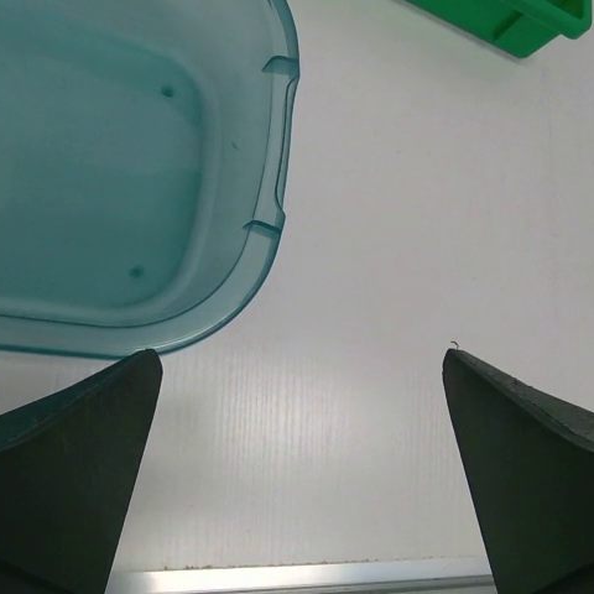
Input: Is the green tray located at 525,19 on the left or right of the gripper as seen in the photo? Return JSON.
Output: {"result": "right"}
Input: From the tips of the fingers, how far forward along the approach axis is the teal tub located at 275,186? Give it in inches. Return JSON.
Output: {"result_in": 4.9}
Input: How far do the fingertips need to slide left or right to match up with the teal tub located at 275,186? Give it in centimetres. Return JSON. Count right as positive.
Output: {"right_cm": -1.4}
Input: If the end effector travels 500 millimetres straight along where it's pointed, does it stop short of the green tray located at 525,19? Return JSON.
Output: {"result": false}
